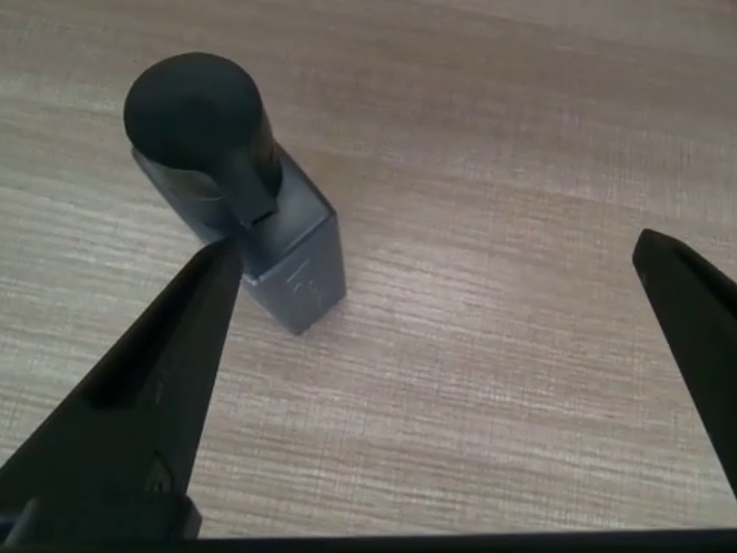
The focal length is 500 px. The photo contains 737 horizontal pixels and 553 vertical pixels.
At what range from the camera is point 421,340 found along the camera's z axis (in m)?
0.23

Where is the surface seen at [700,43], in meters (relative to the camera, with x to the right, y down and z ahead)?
(0.202, -0.141, 0.288)

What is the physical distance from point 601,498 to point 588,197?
14.5 centimetres

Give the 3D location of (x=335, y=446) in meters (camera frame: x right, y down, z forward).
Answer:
(-0.014, 0.074, 0.220)

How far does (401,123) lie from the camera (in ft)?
0.85

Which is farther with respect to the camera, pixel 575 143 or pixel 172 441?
pixel 575 143

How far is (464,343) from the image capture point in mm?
229

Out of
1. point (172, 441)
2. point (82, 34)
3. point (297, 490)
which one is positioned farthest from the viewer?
point (82, 34)

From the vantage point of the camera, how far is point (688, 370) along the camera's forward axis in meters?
0.09

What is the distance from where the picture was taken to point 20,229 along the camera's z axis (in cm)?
23.7

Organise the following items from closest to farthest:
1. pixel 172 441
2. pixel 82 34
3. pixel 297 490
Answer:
pixel 172 441 < pixel 297 490 < pixel 82 34

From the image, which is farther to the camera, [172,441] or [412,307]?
[412,307]

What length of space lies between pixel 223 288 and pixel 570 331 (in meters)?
0.18

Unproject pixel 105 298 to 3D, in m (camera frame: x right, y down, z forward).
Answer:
(-0.117, 0.010, 0.230)

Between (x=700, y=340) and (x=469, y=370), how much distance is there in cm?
14.3

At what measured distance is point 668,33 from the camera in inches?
11.31

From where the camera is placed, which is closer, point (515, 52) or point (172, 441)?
point (172, 441)

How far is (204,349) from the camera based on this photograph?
0.10m

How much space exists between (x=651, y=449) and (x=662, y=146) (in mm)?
159

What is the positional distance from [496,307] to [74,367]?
7.49 inches

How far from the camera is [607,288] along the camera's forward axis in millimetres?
239

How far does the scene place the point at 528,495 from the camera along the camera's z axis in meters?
0.22
